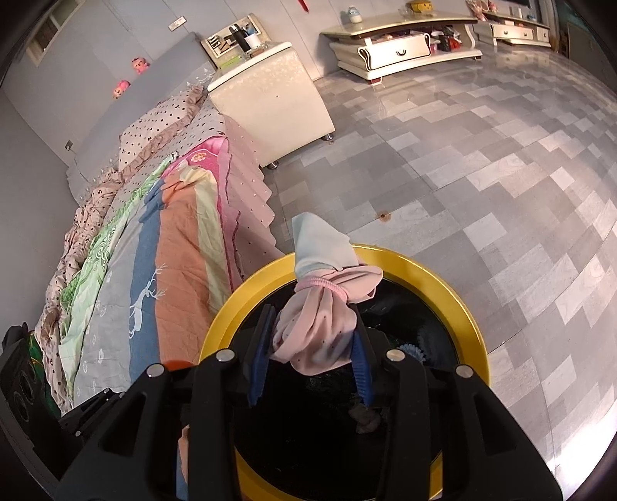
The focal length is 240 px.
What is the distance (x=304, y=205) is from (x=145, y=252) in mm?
721

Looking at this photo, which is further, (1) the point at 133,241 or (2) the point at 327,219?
(2) the point at 327,219

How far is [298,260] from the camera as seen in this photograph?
0.127m

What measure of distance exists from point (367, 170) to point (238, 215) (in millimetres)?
707

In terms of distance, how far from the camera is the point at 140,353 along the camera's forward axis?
308mm

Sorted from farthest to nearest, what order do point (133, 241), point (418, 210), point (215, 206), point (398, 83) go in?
point (398, 83) → point (418, 210) → point (133, 241) → point (215, 206)

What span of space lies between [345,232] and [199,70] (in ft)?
5.354

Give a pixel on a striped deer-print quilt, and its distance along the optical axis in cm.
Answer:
[154, 278], 37.8 cm

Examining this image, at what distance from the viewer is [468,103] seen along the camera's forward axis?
97.2cm

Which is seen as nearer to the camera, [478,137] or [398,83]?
[478,137]

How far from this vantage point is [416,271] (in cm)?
17.8

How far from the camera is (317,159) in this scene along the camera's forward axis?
117.6 cm

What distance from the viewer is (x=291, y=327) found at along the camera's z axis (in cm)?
9.7

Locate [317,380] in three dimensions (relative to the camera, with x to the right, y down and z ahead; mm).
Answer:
(12, 206, 336)

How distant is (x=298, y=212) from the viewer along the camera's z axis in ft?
3.410

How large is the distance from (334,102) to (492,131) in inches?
42.63

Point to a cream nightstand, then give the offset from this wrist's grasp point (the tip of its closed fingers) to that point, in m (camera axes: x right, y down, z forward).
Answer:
(270, 108), offset (-0.190, -0.719, 0.856)

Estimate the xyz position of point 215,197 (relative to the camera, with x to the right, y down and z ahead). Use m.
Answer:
(-0.197, -0.111, 0.461)

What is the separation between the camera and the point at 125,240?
589 mm
